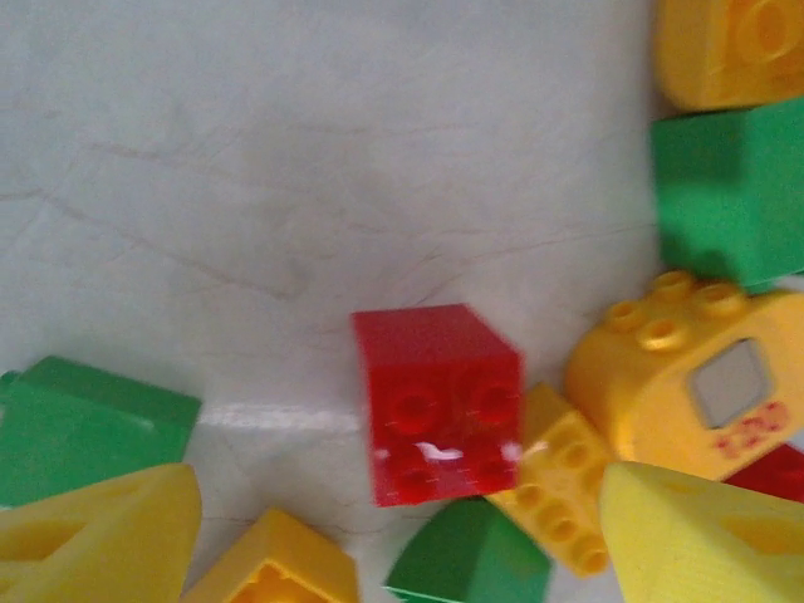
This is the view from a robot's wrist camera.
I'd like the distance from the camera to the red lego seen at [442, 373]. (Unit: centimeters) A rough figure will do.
~10 cm.
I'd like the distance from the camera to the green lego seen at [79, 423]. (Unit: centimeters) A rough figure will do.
~11 cm.
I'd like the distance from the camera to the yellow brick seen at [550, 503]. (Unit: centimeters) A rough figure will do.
~13 cm.
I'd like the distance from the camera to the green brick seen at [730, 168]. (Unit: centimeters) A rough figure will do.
~11 cm.
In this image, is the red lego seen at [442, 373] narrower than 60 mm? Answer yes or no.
Yes.
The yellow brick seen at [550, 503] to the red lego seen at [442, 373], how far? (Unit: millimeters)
~63 mm.
